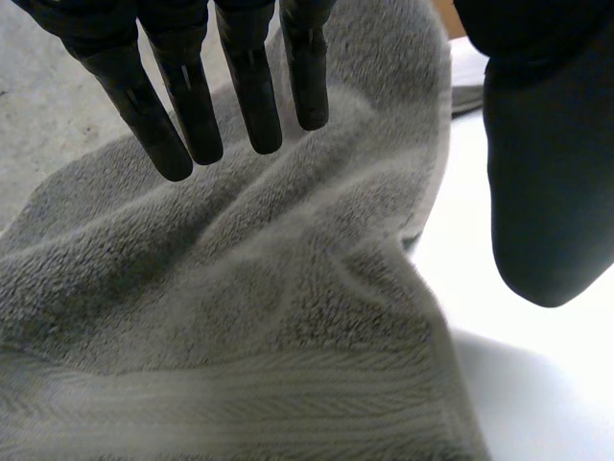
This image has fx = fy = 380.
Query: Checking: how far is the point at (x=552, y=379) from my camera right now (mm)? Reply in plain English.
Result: I'd say 155 mm.
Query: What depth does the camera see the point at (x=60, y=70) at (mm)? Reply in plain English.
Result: Estimated at 593 mm.
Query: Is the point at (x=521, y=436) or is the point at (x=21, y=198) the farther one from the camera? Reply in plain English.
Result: My answer is the point at (x=21, y=198).
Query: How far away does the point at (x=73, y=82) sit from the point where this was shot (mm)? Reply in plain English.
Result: It's roughly 608 mm from the lens.
